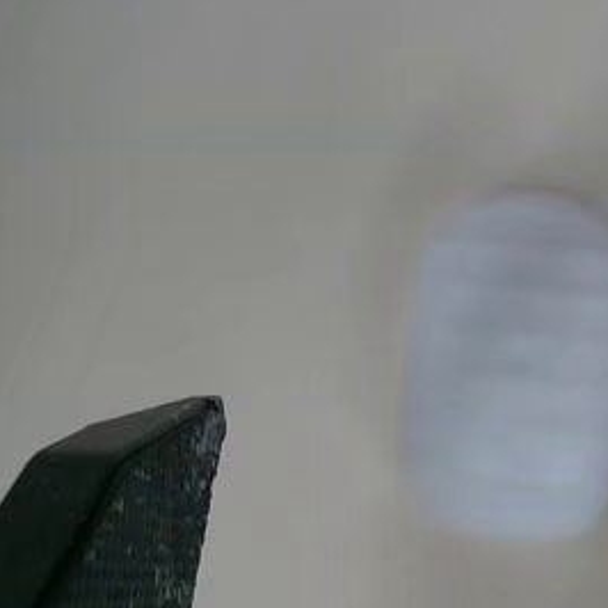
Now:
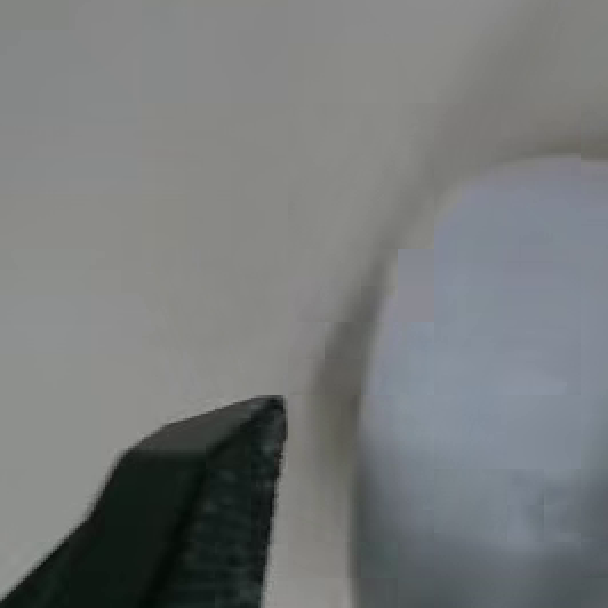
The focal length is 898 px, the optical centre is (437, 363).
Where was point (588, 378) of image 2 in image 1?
[470, 240]
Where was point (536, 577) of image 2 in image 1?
[455, 345]
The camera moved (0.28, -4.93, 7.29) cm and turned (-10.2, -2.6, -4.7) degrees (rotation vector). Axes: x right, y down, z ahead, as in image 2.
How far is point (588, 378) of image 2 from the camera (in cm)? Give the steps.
Match in image 1: (470, 240)
Lens distortion: small
With the camera's turn undone = (470, 240) rotated by (10.2, 2.6, 4.7) degrees = (530, 76)
Disparity in y = 76 - 378 = -302 px
Pixels from centre = 76 - 363 = -287 px
Depth = (focal length * move down - pixels from centre * move ahead) / disparity = (898 * (-4.93) - (-287) * 7.29) / (-302) = (-4427.14 - (-2092.23)) / (-302) = -2334.91 / (-302) = 7.7 cm
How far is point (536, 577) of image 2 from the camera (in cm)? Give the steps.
Match in image 1: (455, 345)
Lens distortion: small
With the camera's turn undone = (455, 345) rotated by (10.2, 2.6, 4.7) degrees = (505, 186)
Disparity in y = 186 - 577 = -391 px
Pixels from centre = 186 - 363 = -177 px
Depth = (focal length * move down - pixels from centre * move ahead) / disparity = (898 * (-4.93) - (-177) * 7.29) / (-391) = (-4427.14 - (-1290.33)) / (-391) = -3136.81 / (-391) = 8.0 cm
